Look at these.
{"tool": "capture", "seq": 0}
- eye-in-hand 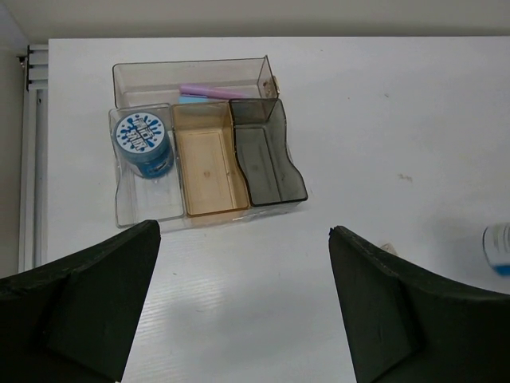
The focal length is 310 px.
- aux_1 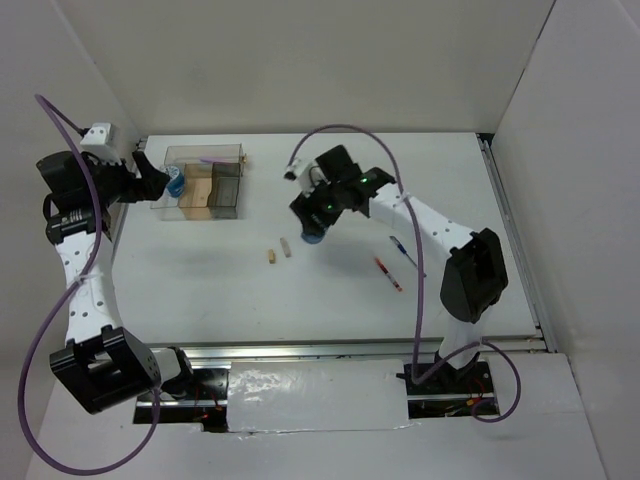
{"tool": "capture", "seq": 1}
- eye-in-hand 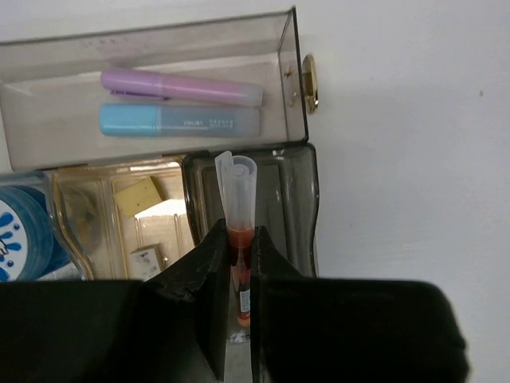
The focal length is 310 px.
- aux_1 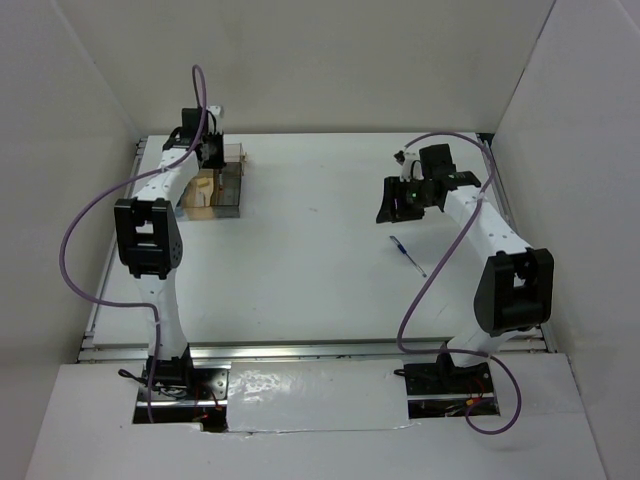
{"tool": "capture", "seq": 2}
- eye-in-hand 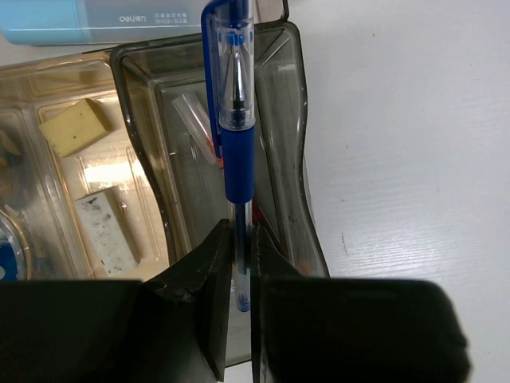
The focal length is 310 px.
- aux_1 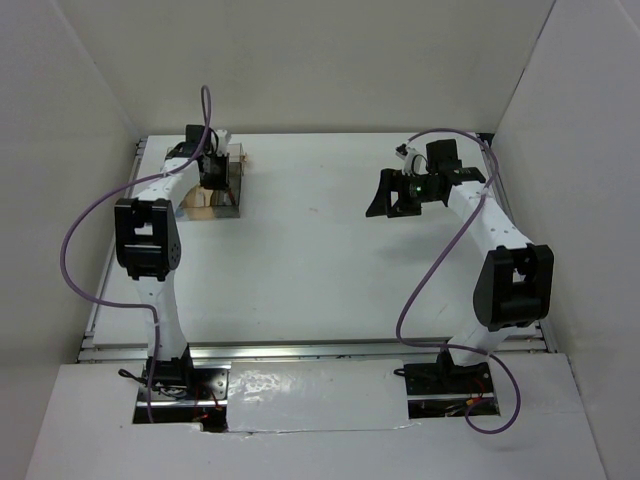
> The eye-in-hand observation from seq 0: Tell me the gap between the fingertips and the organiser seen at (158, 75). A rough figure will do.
approx. 40 centimeters
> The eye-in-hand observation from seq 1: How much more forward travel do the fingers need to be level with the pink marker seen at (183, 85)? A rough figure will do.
approx. 12 centimeters
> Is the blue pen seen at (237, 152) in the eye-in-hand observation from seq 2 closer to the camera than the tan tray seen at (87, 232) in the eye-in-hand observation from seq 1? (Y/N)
Y
